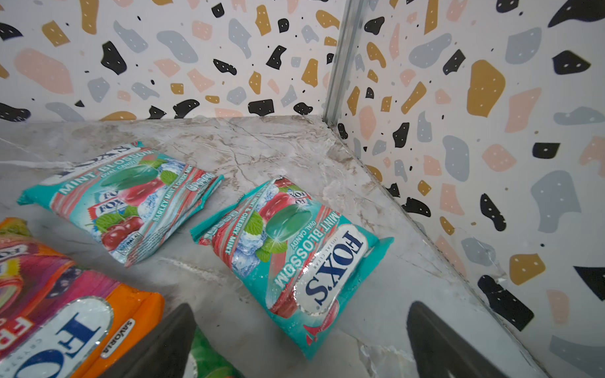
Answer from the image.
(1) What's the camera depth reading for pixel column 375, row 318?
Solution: 20.6 cm
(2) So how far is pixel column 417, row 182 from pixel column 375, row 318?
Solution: 23.4 cm
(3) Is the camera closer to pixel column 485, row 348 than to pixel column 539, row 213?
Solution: yes
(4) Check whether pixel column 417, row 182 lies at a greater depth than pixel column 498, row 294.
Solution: yes
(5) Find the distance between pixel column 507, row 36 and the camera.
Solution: 24.4 cm
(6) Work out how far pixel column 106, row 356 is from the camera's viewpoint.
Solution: 14.9 cm
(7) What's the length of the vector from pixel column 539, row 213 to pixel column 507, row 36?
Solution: 18.3 cm
